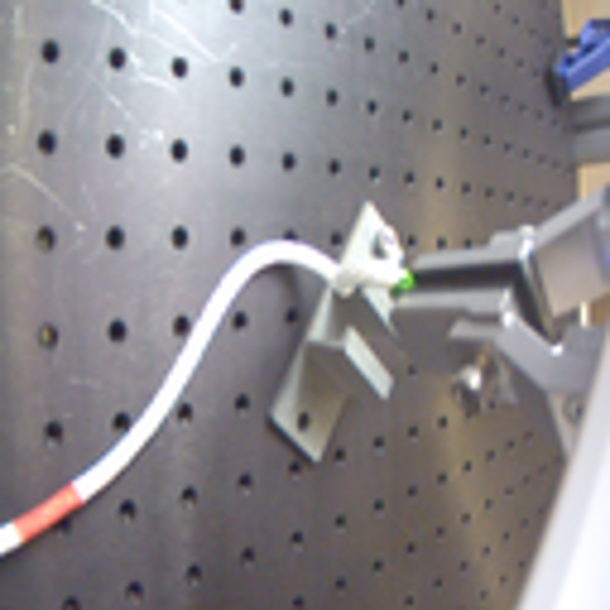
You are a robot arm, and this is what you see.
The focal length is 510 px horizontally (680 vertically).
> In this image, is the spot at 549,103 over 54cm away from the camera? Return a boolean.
false
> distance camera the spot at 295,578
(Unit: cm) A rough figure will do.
22cm
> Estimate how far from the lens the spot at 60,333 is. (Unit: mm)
158mm
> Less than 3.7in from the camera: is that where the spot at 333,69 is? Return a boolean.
false
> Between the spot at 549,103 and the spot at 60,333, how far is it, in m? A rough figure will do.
0.36m
